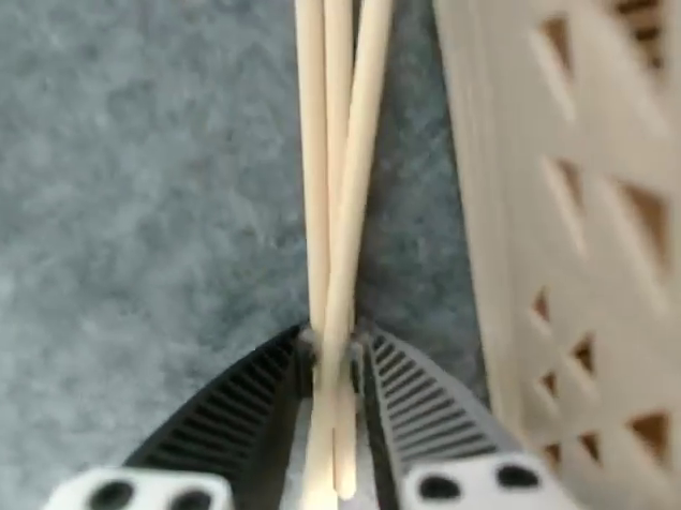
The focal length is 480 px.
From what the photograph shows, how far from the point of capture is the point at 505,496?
0.07 meters

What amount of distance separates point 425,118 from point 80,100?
0.219ft

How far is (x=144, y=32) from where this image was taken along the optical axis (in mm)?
87

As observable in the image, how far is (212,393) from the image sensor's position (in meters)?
0.10

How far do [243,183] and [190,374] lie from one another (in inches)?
1.93

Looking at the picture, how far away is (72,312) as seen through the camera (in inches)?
4.35

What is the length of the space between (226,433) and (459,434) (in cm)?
4.2

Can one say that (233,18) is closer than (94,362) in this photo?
Yes

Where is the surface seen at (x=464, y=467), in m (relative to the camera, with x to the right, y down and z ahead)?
(0.019, 0.033, 0.076)

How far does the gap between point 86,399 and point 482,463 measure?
9.5 cm

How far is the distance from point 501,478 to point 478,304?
1.71 inches

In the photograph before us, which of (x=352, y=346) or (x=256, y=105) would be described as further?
(x=352, y=346)

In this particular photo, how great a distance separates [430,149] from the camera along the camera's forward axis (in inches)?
3.96

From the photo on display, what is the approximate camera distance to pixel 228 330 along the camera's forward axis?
4.31 inches

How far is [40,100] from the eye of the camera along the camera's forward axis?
0.09m

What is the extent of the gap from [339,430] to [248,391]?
0.04 meters

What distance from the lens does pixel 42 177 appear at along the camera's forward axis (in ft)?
0.32

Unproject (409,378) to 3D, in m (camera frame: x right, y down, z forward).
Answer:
(0.014, 0.026, 0.100)

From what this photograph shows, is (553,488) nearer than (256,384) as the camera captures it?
Yes

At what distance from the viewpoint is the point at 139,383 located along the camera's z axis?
11.7 centimetres

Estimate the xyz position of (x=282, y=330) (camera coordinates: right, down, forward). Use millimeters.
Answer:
(-13, 17, 107)
